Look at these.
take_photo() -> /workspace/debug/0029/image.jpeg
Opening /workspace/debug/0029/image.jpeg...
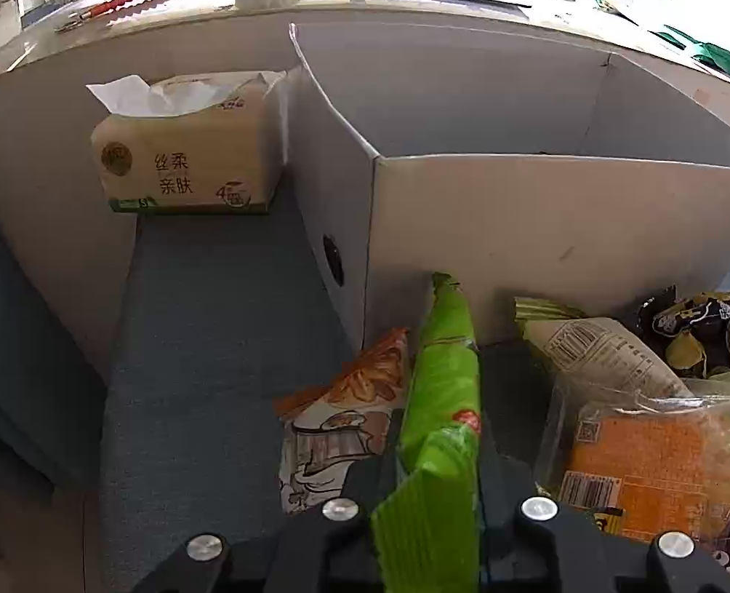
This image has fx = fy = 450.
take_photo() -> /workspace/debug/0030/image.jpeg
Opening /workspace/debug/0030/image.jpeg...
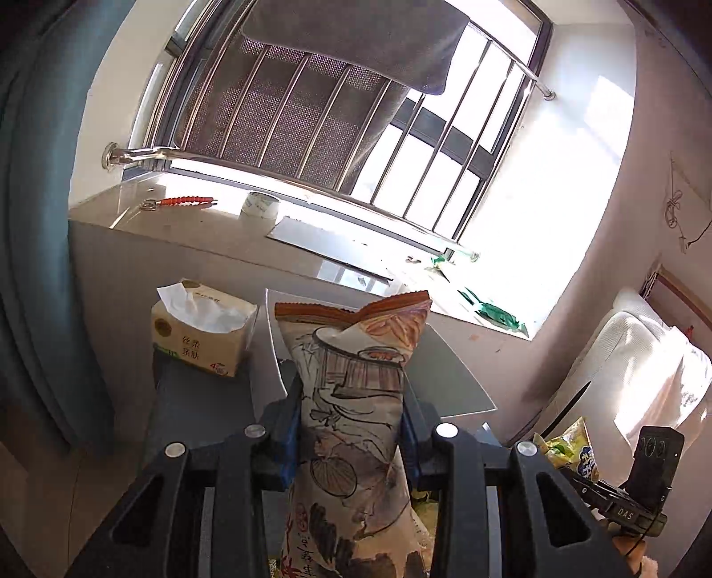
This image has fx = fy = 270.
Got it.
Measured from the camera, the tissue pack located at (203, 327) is 29 cm away.
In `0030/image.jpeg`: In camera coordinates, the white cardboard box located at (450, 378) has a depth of 41 cm.
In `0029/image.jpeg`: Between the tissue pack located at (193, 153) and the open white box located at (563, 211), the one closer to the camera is the open white box.
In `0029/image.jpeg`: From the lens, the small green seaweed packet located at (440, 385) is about 10 cm away.
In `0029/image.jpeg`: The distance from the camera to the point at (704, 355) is 18 cm.
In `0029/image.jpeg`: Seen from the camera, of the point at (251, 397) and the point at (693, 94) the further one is the point at (693, 94).
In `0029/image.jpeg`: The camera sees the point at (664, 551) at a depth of 6 cm.
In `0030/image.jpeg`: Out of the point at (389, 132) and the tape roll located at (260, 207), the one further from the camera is the point at (389, 132).
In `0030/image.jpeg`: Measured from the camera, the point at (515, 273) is 82 cm away.
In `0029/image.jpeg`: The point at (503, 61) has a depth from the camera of 31 cm.
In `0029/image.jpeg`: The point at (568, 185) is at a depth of 16 cm.
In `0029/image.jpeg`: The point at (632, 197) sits 18 cm from the camera.
